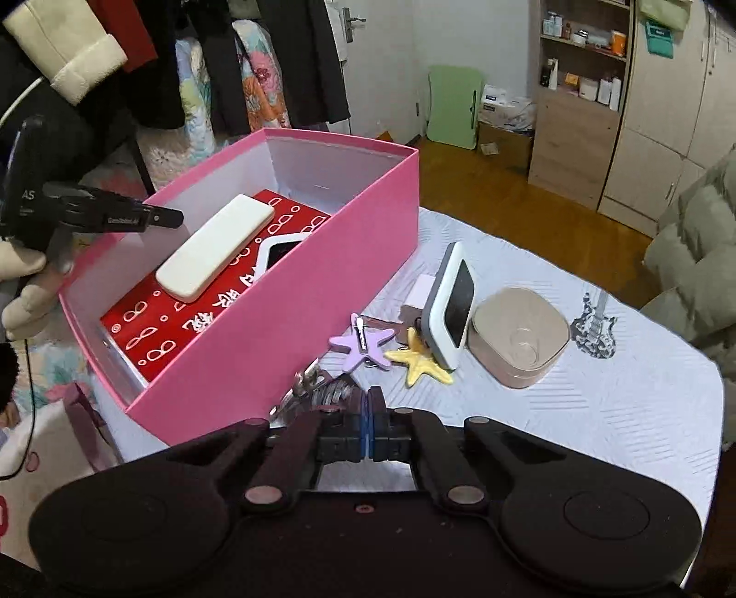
Question: Find a yellow starfish. Give the pixel, then the depth in centimetres.
Answer: (421, 363), 25cm

Question: At which pixel can you see a purple star clip, and how far away, in centimetres?
Answer: (360, 344), 27cm

Question: Does point (574, 162) fall at a range of less than 71cm from the camera?
Answer: No

Question: What's the distance from my viewpoint to the pink box at pixel (323, 294)? Round it.
Answer: Approx. 24cm

